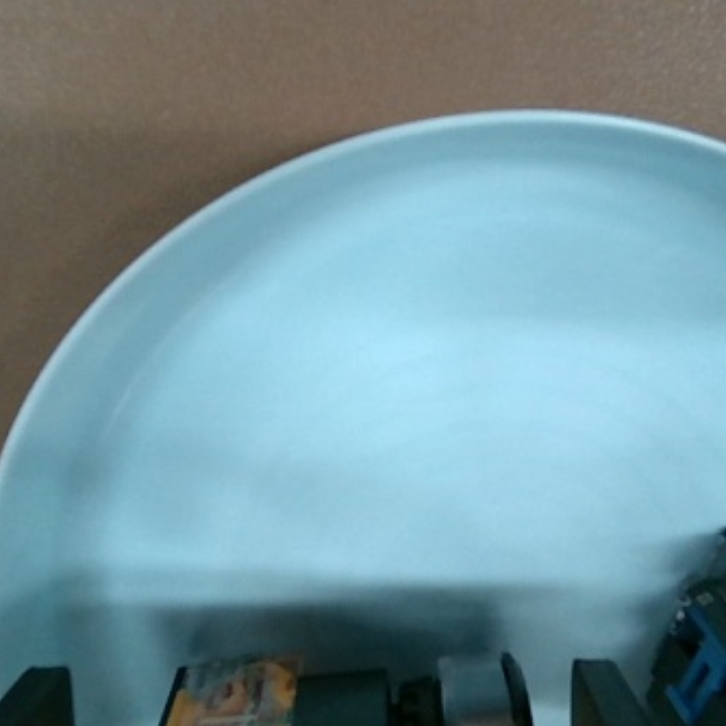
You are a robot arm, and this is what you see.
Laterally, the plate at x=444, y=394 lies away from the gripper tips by 2.2 cm right.
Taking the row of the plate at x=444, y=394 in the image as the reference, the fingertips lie below it.
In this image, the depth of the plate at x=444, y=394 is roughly 15.4 cm.
